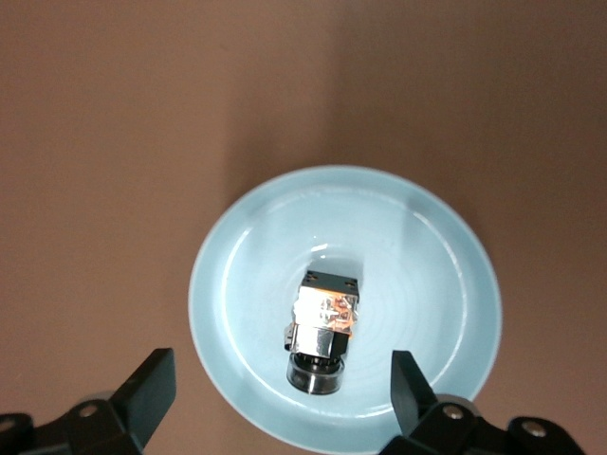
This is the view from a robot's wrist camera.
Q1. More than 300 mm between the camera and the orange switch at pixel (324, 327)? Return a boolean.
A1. False

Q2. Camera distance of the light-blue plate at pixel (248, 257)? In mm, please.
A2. ~232 mm

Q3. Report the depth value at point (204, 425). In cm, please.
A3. ~27.5 cm

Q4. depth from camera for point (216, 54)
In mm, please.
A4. ~218 mm

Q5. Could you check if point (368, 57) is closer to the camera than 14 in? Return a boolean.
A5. True

